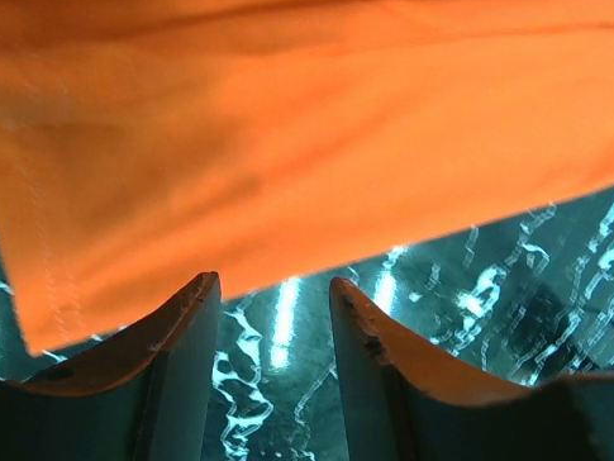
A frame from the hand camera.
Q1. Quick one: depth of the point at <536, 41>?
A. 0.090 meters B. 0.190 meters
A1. B

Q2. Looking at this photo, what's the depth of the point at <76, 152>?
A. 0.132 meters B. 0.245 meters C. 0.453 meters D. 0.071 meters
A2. A

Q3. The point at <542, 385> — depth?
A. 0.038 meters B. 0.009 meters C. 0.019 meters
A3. A

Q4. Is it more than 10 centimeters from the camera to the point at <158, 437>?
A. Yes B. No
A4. B

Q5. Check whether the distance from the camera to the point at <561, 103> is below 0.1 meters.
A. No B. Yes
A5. A

